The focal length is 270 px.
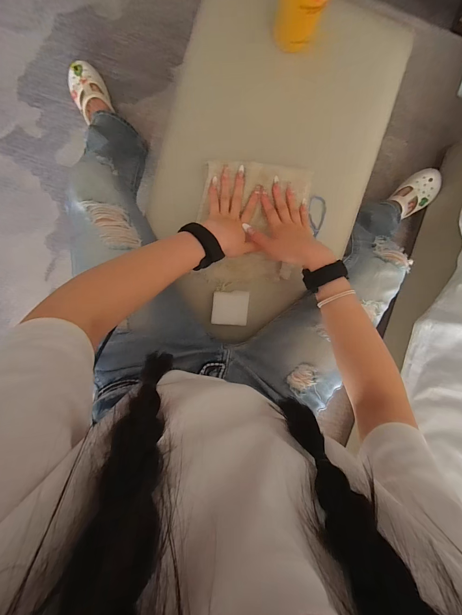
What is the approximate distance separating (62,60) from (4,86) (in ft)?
0.629

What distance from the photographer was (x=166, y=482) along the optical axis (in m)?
0.176

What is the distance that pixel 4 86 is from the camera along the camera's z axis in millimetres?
826

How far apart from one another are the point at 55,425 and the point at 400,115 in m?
1.318

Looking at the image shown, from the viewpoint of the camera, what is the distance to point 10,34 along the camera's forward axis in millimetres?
812

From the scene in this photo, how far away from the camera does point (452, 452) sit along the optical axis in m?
0.564

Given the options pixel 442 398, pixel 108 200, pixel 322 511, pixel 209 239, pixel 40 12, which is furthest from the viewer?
pixel 40 12

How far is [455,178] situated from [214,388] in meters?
0.939

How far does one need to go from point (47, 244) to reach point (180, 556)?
0.991m

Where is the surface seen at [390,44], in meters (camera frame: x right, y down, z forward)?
(0.268, -0.441, 0.457)

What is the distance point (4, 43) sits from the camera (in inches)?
31.95

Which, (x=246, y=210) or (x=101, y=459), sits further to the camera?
(x=246, y=210)

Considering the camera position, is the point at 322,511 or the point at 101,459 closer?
the point at 101,459

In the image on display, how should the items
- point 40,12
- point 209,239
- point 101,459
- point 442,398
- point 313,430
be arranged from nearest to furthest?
point 101,459, point 313,430, point 209,239, point 442,398, point 40,12

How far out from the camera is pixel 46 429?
160 mm

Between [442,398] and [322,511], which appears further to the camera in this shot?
[442,398]

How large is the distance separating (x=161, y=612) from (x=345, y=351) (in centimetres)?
30.6

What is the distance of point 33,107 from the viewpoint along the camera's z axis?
843 mm

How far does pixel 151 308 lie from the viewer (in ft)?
1.406

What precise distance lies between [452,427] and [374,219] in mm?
558

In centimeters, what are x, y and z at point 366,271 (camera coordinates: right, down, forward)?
(24.6, -6.6, 49.7)

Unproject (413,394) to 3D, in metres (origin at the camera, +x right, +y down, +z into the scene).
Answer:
(0.454, 0.216, 0.679)

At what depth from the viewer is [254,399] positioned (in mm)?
336
